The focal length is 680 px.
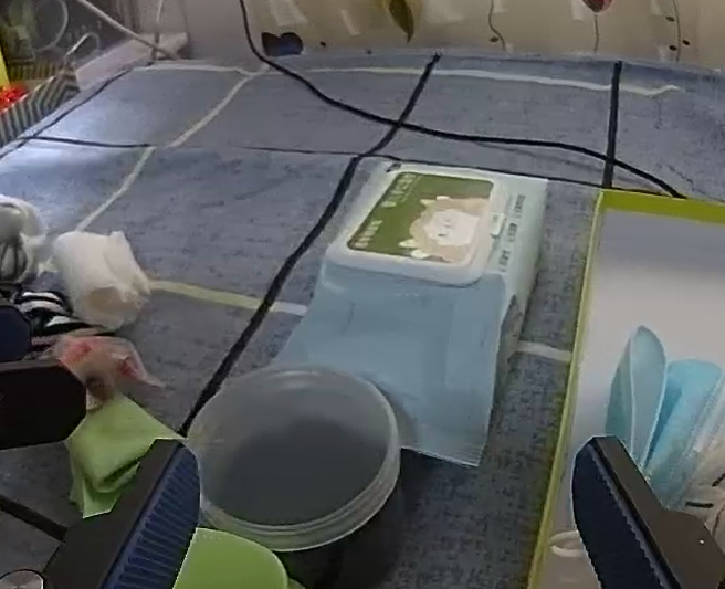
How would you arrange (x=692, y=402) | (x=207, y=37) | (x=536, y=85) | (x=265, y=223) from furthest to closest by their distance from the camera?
(x=207, y=37), (x=536, y=85), (x=265, y=223), (x=692, y=402)

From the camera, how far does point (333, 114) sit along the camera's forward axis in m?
0.542

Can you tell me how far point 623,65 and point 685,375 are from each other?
0.391 metres

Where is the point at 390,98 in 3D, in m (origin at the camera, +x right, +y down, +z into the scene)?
(0.023, -0.164, 0.553)

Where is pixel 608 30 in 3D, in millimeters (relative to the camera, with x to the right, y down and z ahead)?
(229, -246, 571)

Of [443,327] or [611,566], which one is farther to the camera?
[443,327]

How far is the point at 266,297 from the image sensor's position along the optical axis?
0.364 meters

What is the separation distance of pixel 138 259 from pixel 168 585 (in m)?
0.335

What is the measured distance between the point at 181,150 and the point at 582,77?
1.112ft

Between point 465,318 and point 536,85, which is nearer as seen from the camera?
point 465,318

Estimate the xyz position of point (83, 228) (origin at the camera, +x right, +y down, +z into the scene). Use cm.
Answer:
(-19.4, -4.5, 44.4)

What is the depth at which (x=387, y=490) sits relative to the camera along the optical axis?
0.204 meters

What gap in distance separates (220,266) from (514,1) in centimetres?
39.0

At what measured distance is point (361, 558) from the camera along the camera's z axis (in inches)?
9.48

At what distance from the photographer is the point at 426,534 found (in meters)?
0.244

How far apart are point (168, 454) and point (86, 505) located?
17.2 cm

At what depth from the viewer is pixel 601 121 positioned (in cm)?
48.9

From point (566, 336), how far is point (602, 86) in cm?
30.2

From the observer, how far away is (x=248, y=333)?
345 mm

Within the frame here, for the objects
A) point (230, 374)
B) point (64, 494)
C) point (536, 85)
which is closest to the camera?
point (64, 494)

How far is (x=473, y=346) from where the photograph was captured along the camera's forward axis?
24.8 cm

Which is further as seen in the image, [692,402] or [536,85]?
[536,85]

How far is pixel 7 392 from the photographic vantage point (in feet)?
0.427
